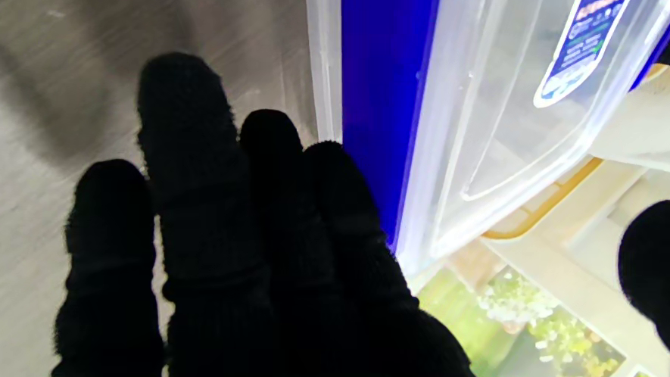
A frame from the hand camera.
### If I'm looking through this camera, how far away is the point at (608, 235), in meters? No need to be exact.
0.45 meters

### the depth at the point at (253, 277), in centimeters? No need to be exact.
9 centimeters

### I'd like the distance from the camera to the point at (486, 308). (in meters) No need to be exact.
0.45 meters

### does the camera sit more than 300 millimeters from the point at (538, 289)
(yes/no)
yes

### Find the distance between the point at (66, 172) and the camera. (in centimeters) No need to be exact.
13 centimeters

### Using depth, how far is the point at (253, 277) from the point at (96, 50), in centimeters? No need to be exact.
8 centimeters

